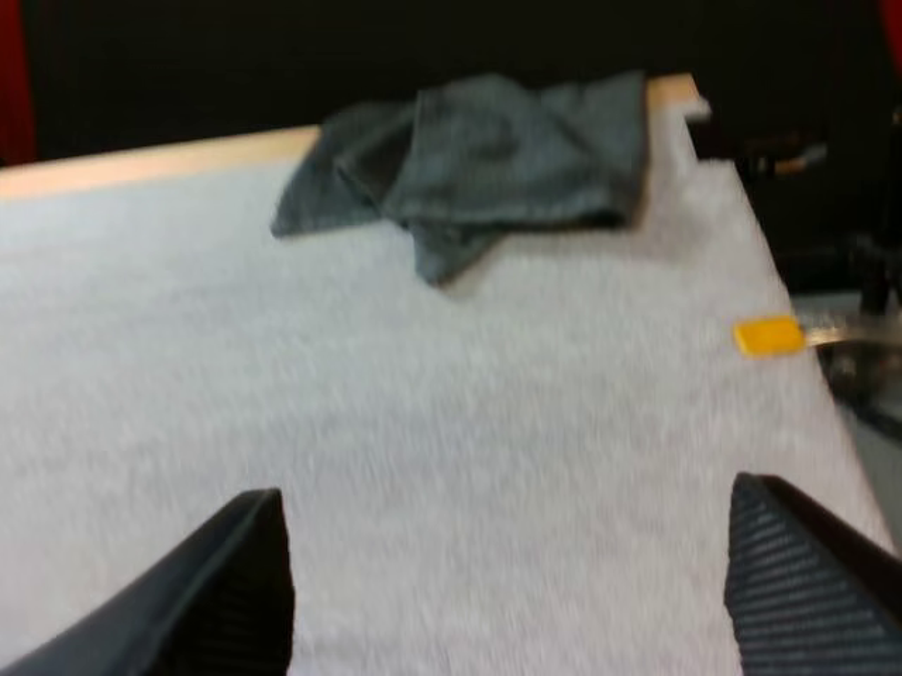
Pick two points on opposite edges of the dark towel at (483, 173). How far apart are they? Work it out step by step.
Real size ≈ 28.0 cm
Edges: (272, 223), (646, 135)
Size in the image = √((646 − 272)² + (223 − 135)²) = 384 px
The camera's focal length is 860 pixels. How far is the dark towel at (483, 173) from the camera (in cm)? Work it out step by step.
Depth = focal length × real size / size in the image = 860 × 28.0 / 384 = 62.7 cm
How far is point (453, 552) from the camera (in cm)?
42.0
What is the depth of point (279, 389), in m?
0.54
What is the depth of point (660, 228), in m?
0.57
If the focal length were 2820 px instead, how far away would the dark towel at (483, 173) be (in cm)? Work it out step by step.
Depth = focal length × real size / size in the image = 2820 × 28.0 / 384 = 205.6 cm
